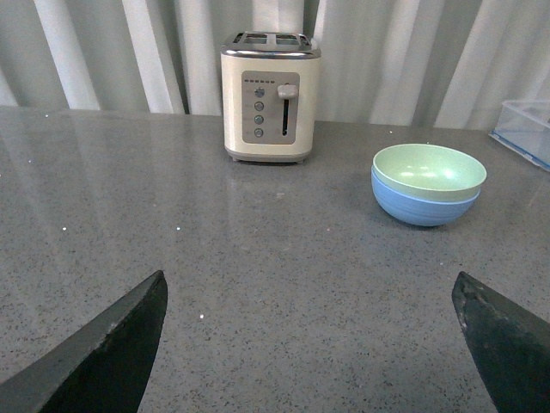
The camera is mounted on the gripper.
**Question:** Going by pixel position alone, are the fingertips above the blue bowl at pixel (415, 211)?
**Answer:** no

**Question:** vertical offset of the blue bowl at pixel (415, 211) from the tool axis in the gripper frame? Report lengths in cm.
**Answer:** down 13.8 cm

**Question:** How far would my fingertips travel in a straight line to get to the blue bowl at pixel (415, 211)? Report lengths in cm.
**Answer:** roughly 35.3 cm

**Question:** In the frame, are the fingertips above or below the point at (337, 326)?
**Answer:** above

